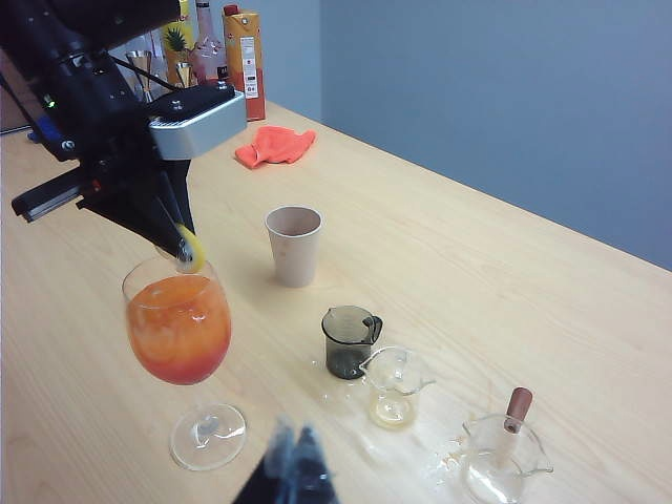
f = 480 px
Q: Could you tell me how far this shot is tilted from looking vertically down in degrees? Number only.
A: 54
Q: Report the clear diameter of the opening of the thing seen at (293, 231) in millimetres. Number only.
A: 68
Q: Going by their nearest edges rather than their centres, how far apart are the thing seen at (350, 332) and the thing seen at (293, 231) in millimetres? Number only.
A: 106
